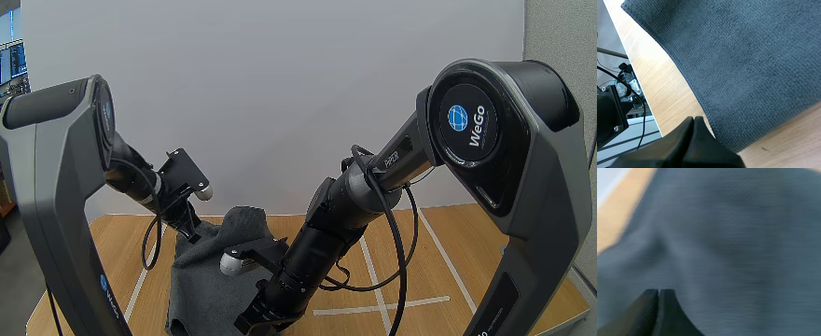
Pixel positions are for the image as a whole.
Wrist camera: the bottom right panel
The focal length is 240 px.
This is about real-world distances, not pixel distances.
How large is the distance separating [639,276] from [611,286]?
0.028m

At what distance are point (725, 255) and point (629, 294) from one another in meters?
0.087

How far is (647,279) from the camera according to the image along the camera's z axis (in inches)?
7.73

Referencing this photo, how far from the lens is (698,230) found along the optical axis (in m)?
0.199

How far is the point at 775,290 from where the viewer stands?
17.9 centimetres

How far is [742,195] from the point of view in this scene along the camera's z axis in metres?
0.203

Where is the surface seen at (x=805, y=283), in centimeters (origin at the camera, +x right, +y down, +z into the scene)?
(6.9, 2.3, 17.7)

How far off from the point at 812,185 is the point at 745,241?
7.1 centimetres

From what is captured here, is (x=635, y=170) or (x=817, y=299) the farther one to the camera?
(x=635, y=170)

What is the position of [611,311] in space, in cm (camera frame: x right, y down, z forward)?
(-8.3, 5.1, 19.4)

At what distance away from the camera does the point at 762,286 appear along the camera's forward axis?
181 mm

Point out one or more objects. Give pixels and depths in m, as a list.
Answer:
- towel [759,248]: 0.189 m

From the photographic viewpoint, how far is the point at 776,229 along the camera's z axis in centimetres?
19.1

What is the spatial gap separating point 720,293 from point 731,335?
31 millimetres

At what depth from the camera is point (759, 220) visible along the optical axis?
0.640 feet

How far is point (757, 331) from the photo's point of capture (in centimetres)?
17.4

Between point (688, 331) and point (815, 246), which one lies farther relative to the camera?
point (815, 246)

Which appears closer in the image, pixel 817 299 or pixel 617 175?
pixel 817 299
